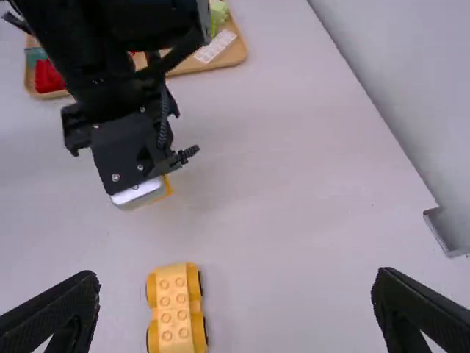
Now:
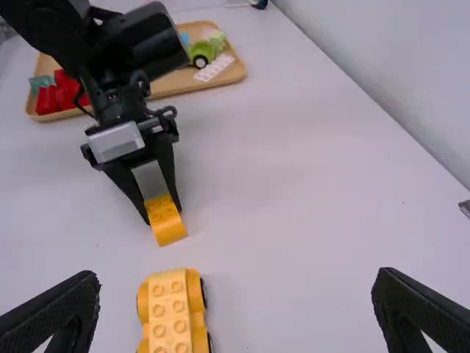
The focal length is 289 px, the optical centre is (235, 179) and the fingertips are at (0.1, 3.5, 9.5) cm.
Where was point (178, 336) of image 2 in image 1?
[180, 323]
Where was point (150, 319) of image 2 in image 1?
[158, 307]
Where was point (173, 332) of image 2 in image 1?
[177, 319]
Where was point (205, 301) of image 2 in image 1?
[201, 290]
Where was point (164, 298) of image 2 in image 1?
[169, 291]
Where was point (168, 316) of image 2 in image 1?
[173, 306]
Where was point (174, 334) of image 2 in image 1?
[177, 321]
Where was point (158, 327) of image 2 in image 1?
[165, 315]
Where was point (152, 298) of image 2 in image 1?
[159, 290]
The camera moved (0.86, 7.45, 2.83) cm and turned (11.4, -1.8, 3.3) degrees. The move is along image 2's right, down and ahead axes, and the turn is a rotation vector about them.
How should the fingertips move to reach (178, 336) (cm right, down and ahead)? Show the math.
Match in image 1: (180, 323)
Lens distortion: small
Corrected for the turn = (180, 323) rotated by (-11.4, 1.8, -3.3) degrees = (194, 406)
Parallax in y = 406 - 336 = 70 px
Pixels from centre = 406 - 179 = 227 px
Depth = (focal length * move down - pixels from centre * move ahead) / parallax = (289 * 7.45 - 227 * 2.83) / 70 = (2153.05 - 642.41) / 70 = 1510.64 / 70 = 21.6 cm
Right of the camera ~ -4.4 cm
Down from the camera ~ 11.8 cm
Offset = (right, down, depth) - fingertips = (-4.4, 11.8, 21.6) - (0.1, 3.5, 9.5) = (-4.5, 8.3, 12.1) cm
Between the fingers? no
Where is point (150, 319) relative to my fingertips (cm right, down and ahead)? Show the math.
Match in image 1: (158, 307)
Lens distortion: small
Corrected for the turn = (158, 307) rotated by (-11.4, 1.8, -3.3) degrees = (169, 387)
Parallax in y = 387 - 319 = 68 px
Pixels from centre = 387 - 179 = 208 px
Depth = (focal length * move down - pixels from centre * move ahead) / parallax = (289 * 7.45 - 208 * 2.83) / 68 = (2153.05 - 588.64) / 68 = 1564.41 / 68 = 23.0 cm
Right of the camera = (x - centre x) * depth / focal length = (150 - 235) * 23.0 / 289 = -6.8 cm
Down from the camera = (y - centre y) * depth / focal length = (319 - 179) * 23.0 / 289 = 11.1 cm
Offset = (right, down, depth) - fingertips = (-6.8, 11.1, 23.0) - (0.1, 3.5, 9.5) = (-6.9, 7.6, 13.5) cm
Between the fingers? no
